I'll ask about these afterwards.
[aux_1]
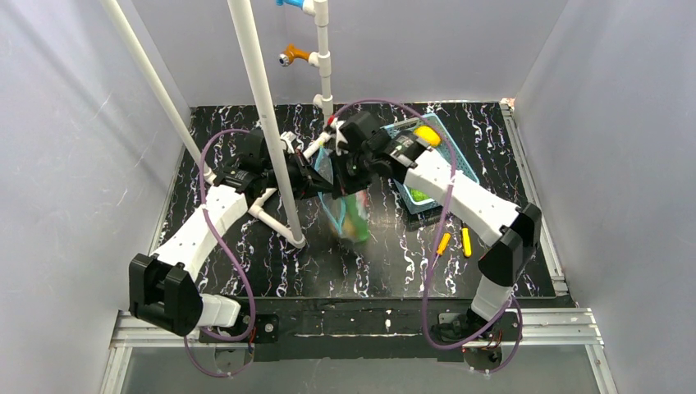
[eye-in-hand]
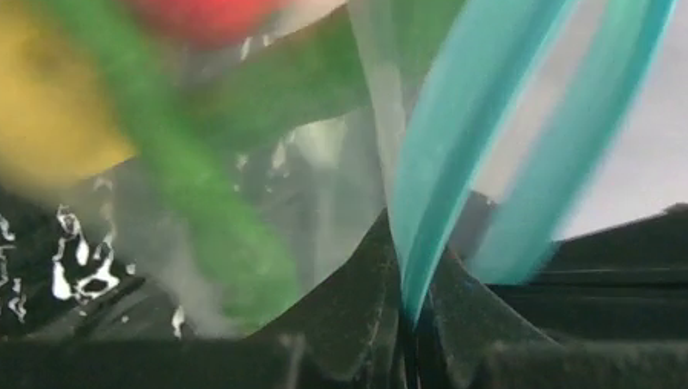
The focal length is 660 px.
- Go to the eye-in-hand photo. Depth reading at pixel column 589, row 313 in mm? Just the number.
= 132
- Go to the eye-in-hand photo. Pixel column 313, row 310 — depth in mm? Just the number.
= 92
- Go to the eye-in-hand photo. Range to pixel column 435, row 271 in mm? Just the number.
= 106
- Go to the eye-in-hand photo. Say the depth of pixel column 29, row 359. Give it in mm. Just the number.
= 35
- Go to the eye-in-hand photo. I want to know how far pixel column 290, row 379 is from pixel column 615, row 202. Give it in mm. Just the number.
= 848
